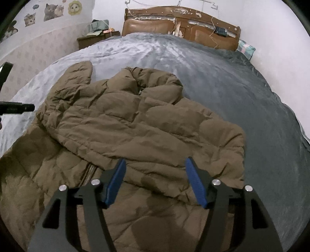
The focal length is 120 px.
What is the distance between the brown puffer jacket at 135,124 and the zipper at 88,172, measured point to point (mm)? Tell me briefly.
Roughly 109mm.

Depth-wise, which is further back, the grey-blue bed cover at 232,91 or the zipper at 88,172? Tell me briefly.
That's the grey-blue bed cover.

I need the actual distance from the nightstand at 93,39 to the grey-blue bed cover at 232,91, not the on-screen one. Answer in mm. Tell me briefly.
1938mm

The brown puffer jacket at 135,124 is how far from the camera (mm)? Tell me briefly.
It's about 193mm away.

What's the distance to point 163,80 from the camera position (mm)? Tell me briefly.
Approximately 328mm.

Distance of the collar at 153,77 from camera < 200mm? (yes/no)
No.

